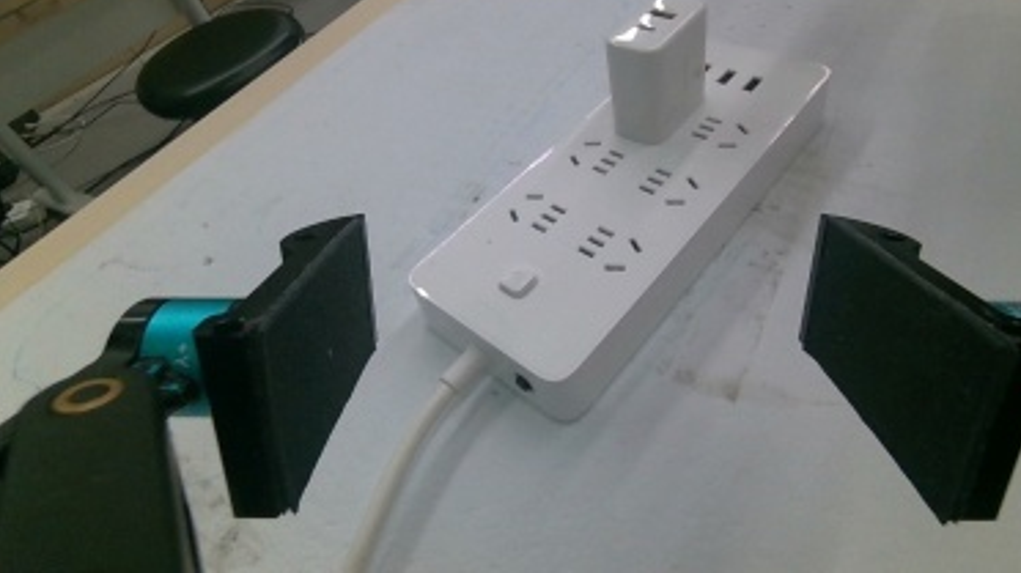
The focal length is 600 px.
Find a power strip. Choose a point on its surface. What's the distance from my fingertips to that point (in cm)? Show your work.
Where the fingertips would meet: at (586, 283), depth: about 11.4 cm
Power strip: at (550, 286), depth: about 22.8 cm
Forward = object depth - fingertip depth = 22.8 - 11.4 = 11.4 cm
Right of the fingertips: about -0.4 cm
Down from the fingertips: about 0.9 cm
Straight-line distance = sqrt(forward^2 + right^2 + down^2) = sqrt(11.4^2 + (-0.4)^2 + 0.9^2) = 11.4 cm
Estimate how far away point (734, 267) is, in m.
0.255
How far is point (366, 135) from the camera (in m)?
0.376
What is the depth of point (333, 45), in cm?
49.9
